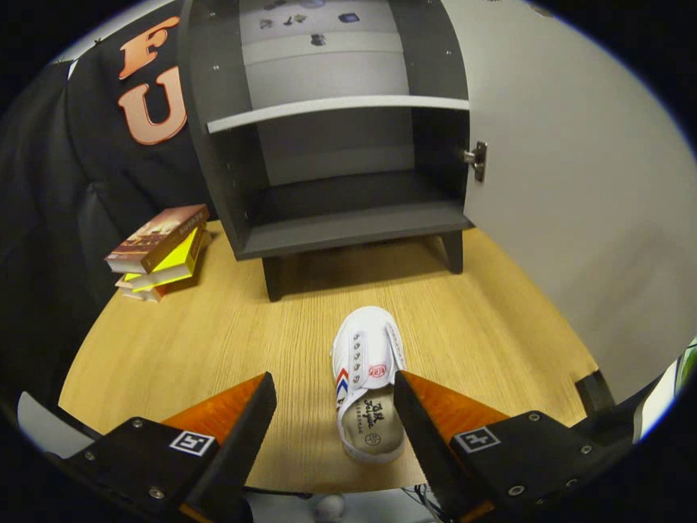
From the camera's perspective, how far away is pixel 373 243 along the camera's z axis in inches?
21.75

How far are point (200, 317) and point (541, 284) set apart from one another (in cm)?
50.9

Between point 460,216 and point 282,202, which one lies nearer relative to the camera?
point 460,216

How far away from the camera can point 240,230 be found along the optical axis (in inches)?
13.54

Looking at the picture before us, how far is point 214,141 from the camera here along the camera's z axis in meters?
0.26

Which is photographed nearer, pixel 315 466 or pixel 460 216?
pixel 315 466

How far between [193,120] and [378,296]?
38.6cm

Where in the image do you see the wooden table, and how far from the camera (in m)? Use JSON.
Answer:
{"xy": [233, 333], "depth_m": 0.370}

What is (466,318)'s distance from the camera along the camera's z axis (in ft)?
1.16

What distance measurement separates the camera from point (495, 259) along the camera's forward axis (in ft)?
1.53

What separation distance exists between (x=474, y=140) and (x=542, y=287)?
226 mm

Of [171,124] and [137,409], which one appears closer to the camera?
[137,409]

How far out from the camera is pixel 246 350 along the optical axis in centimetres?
34.0

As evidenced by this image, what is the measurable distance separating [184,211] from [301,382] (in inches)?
21.96

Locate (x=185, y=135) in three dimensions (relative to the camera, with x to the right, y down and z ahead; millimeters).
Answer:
(-478, -442, 589)

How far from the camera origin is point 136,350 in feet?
1.09

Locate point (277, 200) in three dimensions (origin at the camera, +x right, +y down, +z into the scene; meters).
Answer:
(-0.141, -0.142, 0.503)

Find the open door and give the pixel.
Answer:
(578, 212)

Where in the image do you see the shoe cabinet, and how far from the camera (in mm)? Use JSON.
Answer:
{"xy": [329, 132], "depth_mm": 531}

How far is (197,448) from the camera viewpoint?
2.17 inches
